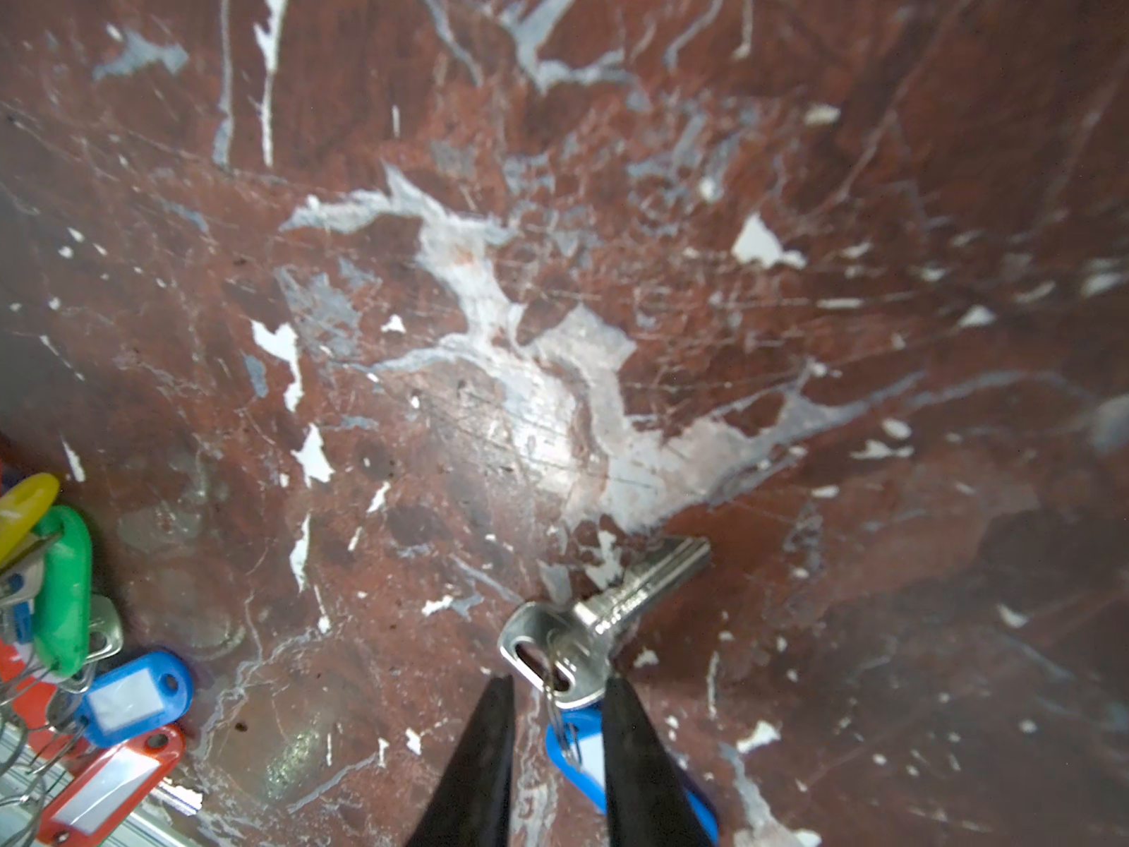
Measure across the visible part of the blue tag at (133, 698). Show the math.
True size ≈ 2.3 cm
Opposite edges: (120, 666), (148, 731)
Apparent size = √((148 − 120)² + (731 − 666)²) = 71 px
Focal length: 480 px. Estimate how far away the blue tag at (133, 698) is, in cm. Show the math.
Distance from the camera = focal length × true size / apparent size = 480 × 2.3 / 71 = 15.5 cm
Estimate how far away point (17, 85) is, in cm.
9.1
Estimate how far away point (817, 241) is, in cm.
6.4
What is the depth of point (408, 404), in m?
0.092
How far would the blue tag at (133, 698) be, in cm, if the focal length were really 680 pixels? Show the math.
Distance from the camera = focal length × true size / apparent size = 680 × 2.3 / 71 = 22.0 cm
